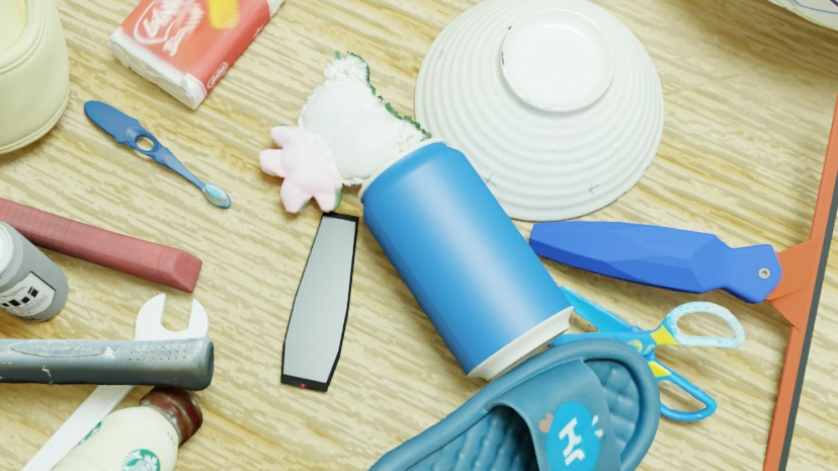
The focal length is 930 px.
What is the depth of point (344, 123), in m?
0.621
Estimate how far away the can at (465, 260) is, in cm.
59.7
